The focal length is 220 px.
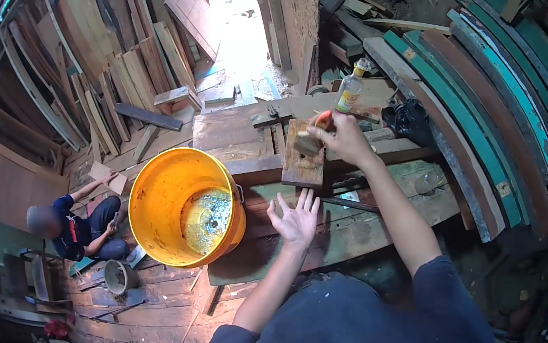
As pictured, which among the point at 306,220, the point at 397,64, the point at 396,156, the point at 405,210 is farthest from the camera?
the point at 397,64

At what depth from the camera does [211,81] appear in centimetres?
193.1

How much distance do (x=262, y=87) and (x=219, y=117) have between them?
109.6cm

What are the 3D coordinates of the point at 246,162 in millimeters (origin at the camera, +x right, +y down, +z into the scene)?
(-76, -24, 605)

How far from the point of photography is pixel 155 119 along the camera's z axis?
5.716ft

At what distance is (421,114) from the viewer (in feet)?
1.829

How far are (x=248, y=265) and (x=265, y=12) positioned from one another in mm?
1637

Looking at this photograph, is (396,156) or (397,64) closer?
(396,156)

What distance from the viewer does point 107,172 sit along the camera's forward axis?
127.1 centimetres

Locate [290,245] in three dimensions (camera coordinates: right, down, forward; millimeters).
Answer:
(35, 160, 448)

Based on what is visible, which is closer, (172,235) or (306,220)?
(306,220)

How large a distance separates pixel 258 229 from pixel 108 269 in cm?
174.5

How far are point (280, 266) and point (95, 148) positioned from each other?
90.57 inches

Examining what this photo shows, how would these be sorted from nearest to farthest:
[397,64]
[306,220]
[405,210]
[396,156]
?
[405,210], [306,220], [396,156], [397,64]

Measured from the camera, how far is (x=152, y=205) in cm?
50.7

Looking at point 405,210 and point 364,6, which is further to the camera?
point 364,6

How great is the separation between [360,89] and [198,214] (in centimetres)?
65.2

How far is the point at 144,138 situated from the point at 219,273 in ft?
5.378

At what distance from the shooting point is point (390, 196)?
0.331 m

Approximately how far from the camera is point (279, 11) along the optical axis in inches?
49.80

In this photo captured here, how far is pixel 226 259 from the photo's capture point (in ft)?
1.993

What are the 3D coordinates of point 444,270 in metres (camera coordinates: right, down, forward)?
(0.263, 0.159, 0.233)

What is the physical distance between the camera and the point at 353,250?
1.970 ft
